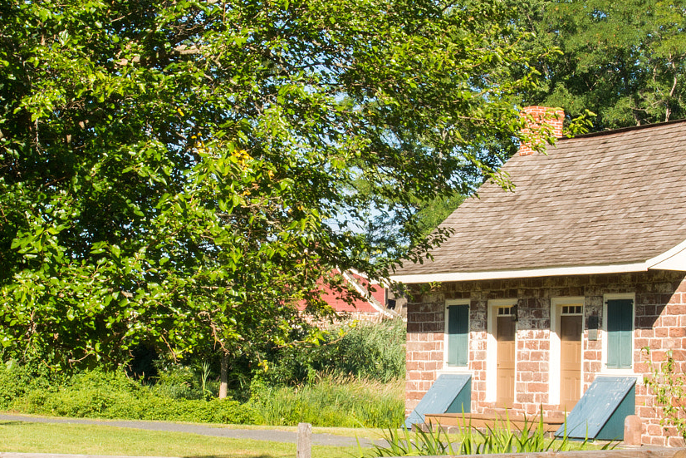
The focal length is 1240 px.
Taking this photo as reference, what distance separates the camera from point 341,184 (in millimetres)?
11479

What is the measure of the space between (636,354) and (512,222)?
4842mm

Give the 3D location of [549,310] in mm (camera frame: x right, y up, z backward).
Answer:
(3924, -1550, -23628)

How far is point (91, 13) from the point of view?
9.82 meters

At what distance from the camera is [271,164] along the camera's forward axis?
398 inches

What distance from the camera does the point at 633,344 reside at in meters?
22.1

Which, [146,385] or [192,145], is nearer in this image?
[192,145]

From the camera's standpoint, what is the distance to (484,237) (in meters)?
25.8

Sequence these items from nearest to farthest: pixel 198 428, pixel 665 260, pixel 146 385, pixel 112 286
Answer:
pixel 112 286
pixel 665 260
pixel 198 428
pixel 146 385

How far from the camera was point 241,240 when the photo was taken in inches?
399

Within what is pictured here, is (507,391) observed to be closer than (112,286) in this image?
No

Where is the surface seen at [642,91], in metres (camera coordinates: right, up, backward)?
(9.59, 4.41, -40.03)

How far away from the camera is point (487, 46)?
14.3 m

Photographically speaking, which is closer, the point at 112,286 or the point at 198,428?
the point at 112,286

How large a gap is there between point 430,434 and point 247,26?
3.88 m

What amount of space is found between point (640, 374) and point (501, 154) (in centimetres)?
600

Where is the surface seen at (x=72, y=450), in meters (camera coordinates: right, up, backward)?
(-4.21, -3.45, -19.24)

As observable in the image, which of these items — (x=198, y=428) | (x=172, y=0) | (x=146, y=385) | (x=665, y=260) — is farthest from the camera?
(x=146, y=385)

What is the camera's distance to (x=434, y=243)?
536 inches

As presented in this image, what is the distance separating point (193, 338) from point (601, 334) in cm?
1427

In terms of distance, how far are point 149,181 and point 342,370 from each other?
2298cm

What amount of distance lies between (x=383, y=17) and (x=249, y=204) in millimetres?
2647

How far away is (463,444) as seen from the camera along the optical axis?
927 centimetres
